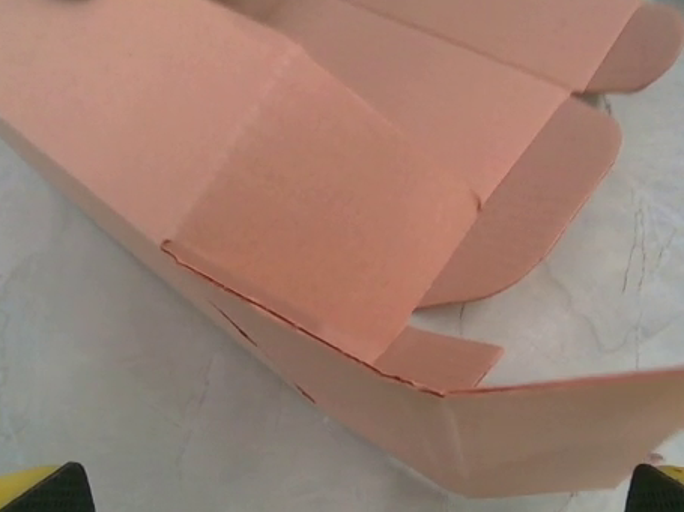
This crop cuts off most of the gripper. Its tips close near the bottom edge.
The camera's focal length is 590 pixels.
The paper box located at 340,150 within 40 mm of the fingers' ends? Yes or no? -> no
